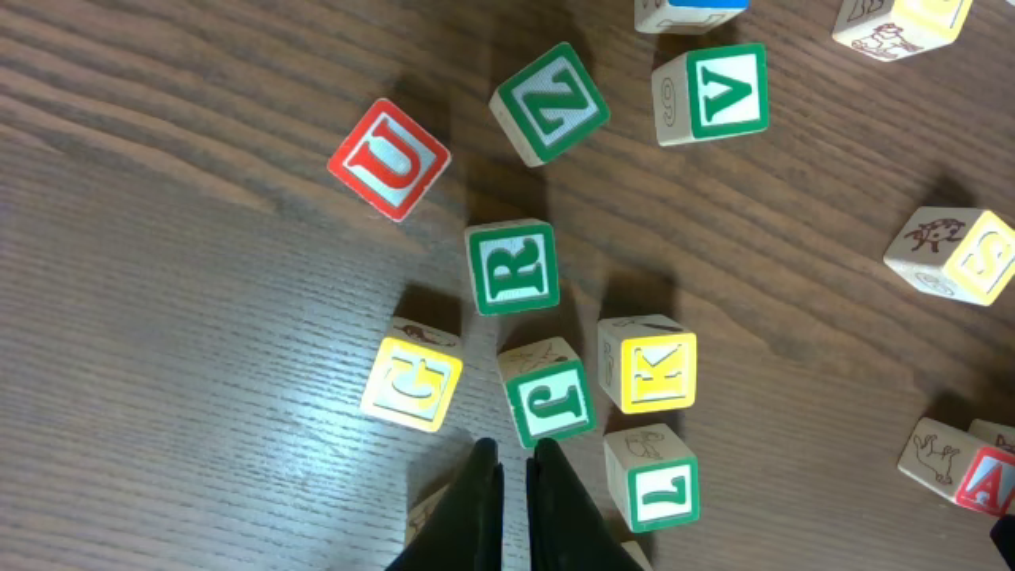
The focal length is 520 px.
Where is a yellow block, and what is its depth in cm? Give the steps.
Pixel: (660, 356)
Endpoints: (622, 372), (695, 372)
Apparent size = 695 - 622 = 73 px
Real size ≈ 2.9 cm
Distance from the camera = focal length * real size / apparent size = 520 * 2.9 / 73 = 20.7 cm
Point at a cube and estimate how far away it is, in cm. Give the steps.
Pixel: (547, 105)
Endpoints: (524, 68), (575, 145)
Apparent size = sqrt((575 - 524)^2 + (145 - 68)^2) = 92 px
Real size ≈ 3.0 cm
Distance from the camera = focal length * real size / apparent size = 520 * 3.0 / 92 = 17.0 cm
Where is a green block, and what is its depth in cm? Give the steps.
Pixel: (509, 246)
Endpoints: (507, 222), (519, 311)
Apparent size = sqrt((519 - 507)^2 + (311 - 222)^2) = 90 px
Real size ≈ 3.2 cm
Distance from the camera = focal length * real size / apparent size = 520 * 3.2 / 90 = 18.5 cm
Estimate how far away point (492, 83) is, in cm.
19.8
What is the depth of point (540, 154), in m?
0.175
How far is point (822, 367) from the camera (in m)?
0.240
